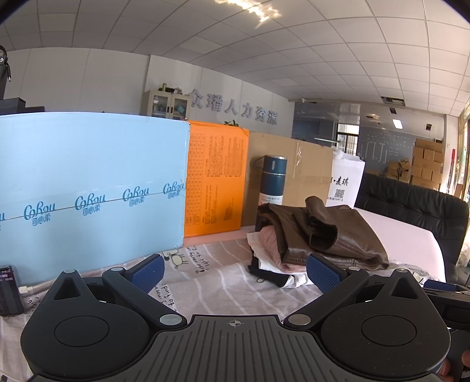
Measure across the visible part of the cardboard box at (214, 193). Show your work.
True span ≈ 28.3 cm
Edge pixels: (212, 233), (219, 124)
Apparent span = √((219 − 212)² + (233 − 124)²) = 109 px
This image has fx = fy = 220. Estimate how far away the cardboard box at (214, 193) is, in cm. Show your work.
Depth = focal length × true span / apparent span = 220 × 28.3 / 109 = 57.1 cm
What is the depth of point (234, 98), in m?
4.71
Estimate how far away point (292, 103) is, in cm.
601.6
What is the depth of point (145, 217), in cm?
38.0
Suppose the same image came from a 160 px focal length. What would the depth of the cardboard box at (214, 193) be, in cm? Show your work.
Depth = focal length × true span / apparent span = 160 × 28.3 / 109 = 41.5 cm
